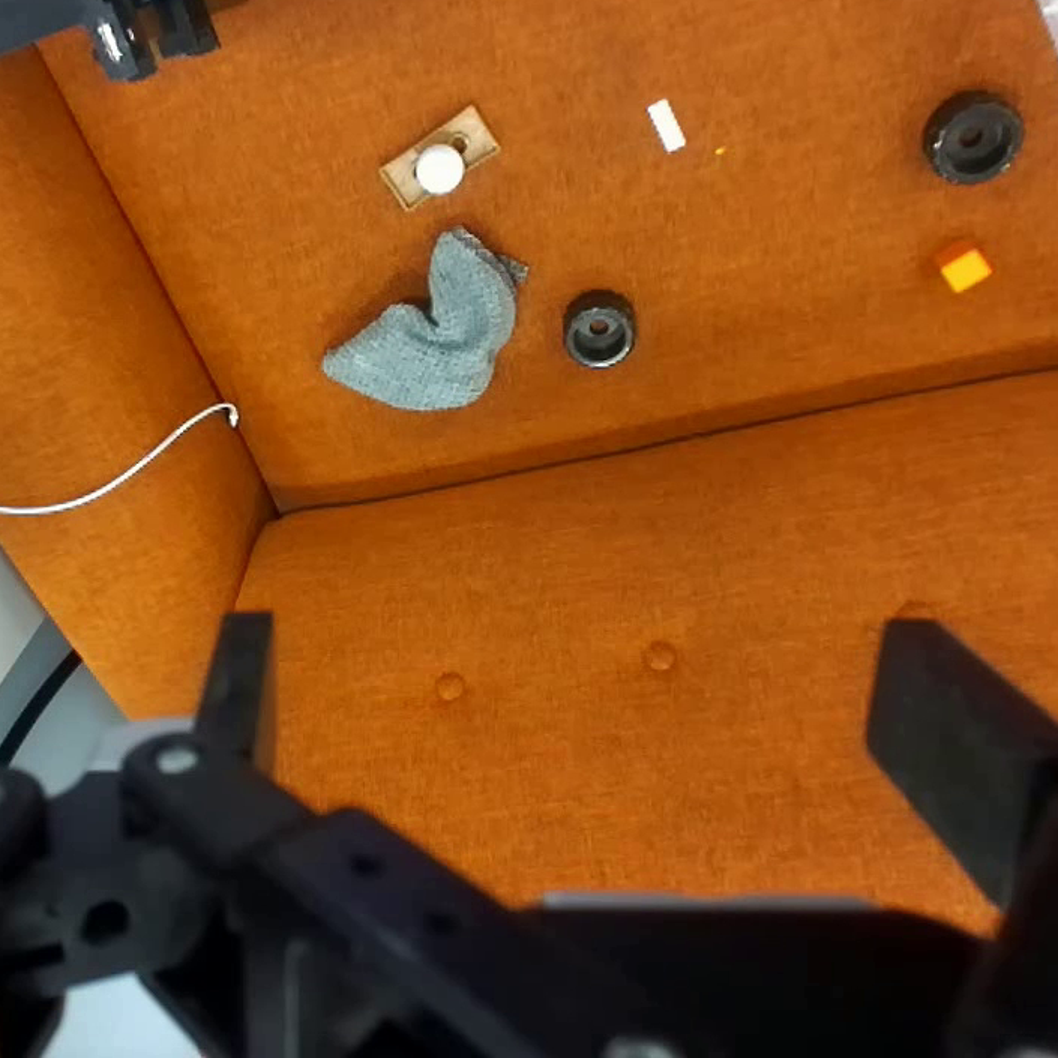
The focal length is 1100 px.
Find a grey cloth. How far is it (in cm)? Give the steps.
Pixel: (417, 362)
Edges: (378, 400), (513, 261)
Size in pixels = sqrt((513 - 378)**2 + (400 - 261)**2) = 194 px
True size ~ 16.5 cm
Depth = focal length * true size / size in pixels = 1100 * 16.5 / 194 = 93.6 cm
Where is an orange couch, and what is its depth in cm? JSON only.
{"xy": [578, 572], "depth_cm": 92.8}
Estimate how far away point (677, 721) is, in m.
0.83
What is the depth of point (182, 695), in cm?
111.8
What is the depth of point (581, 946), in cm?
8.4
